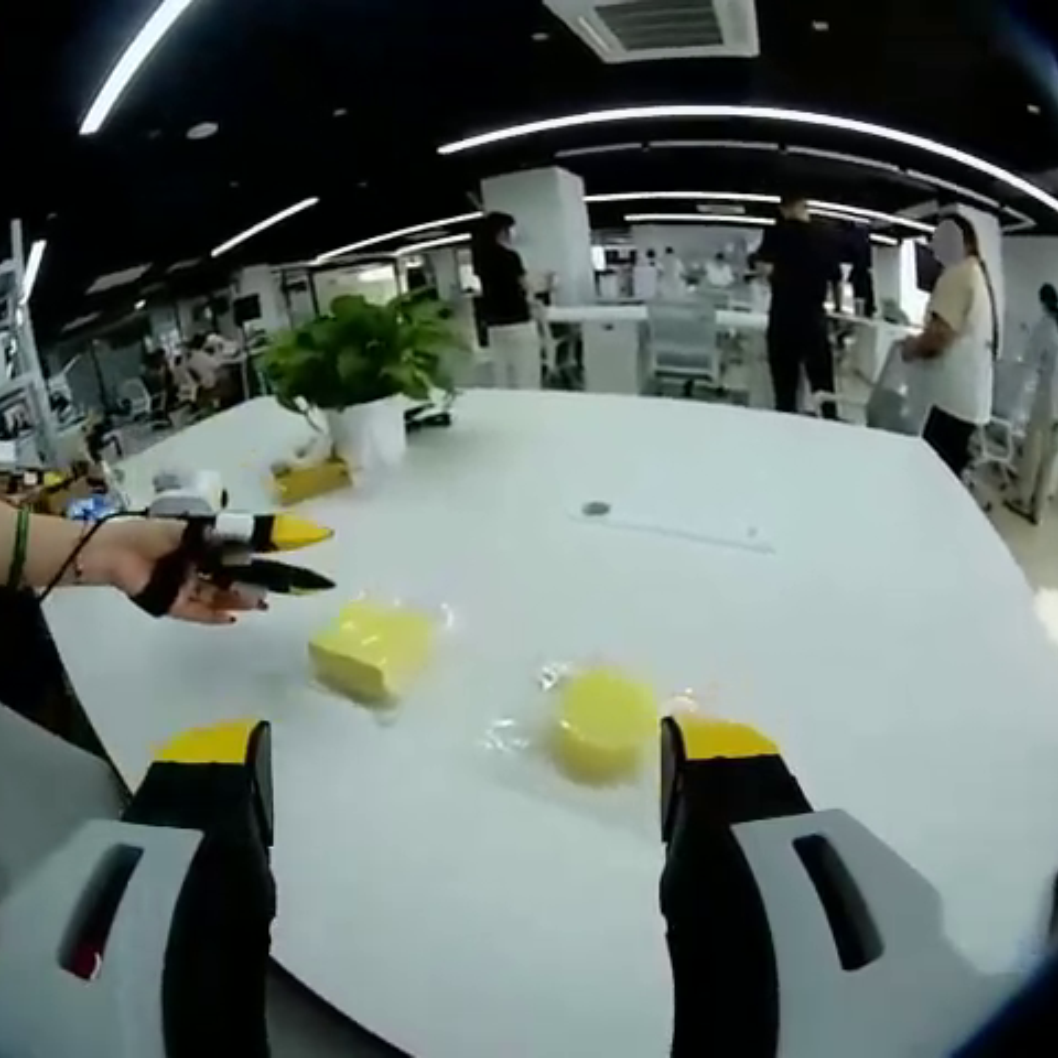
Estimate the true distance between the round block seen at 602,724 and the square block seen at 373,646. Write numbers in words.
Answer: twenty centimetres
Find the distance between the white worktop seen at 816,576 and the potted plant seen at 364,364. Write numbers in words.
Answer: seventy-two centimetres
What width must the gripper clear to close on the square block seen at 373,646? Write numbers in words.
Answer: nine centimetres
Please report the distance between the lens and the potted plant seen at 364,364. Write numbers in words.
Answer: seventy-two centimetres
